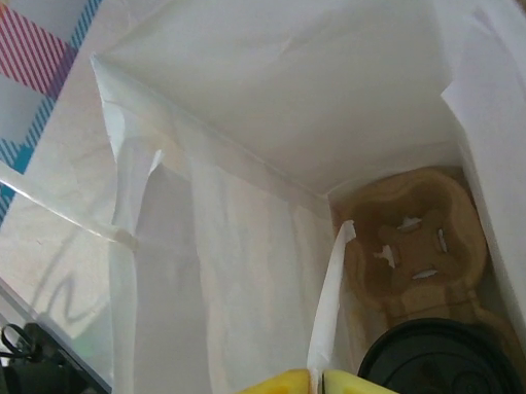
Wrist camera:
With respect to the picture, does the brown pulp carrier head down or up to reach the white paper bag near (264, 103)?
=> Up.
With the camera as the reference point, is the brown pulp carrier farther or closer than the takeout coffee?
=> Farther.
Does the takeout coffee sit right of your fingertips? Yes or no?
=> Yes.
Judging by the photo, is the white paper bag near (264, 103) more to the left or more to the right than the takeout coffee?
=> Left.
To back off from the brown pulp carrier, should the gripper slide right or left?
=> Left.
